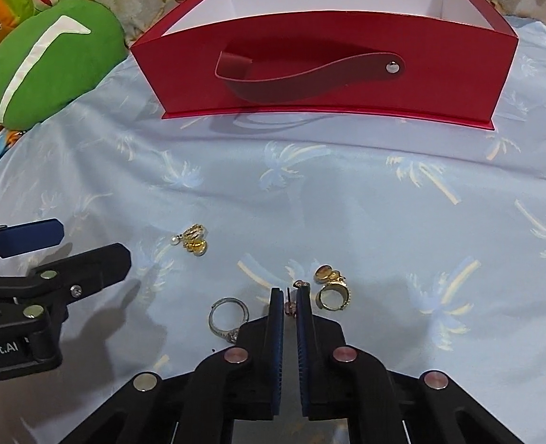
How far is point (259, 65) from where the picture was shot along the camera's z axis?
21.2cm

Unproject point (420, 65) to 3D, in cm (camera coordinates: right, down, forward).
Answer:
(10.7, -11.6, 17.4)

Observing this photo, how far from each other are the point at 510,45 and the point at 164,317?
0.28 metres

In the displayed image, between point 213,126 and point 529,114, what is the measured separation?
0.32 metres

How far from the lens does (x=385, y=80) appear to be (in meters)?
0.20

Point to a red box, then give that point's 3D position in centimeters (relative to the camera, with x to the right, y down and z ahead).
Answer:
[327,67], at (3.6, -10.7, 18.1)

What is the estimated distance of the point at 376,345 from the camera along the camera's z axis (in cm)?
11.5

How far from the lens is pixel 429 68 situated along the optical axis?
0.17 meters

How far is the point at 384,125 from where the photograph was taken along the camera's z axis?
0.21 metres

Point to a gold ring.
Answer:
(332, 289)

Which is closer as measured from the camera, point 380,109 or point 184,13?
point 380,109

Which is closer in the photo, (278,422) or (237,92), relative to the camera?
(278,422)

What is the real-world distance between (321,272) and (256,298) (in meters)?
0.03

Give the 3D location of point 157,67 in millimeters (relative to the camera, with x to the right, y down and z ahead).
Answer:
(-109, -143, 233)

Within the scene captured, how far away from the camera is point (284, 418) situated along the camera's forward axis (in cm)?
10.3

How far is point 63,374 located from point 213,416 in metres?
0.14

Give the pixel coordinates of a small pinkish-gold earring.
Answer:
(291, 303)

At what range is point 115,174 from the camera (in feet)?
0.78

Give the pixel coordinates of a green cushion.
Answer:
[48,59]

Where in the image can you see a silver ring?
(228, 317)

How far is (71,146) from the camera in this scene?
304 millimetres

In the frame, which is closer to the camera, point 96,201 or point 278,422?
point 278,422
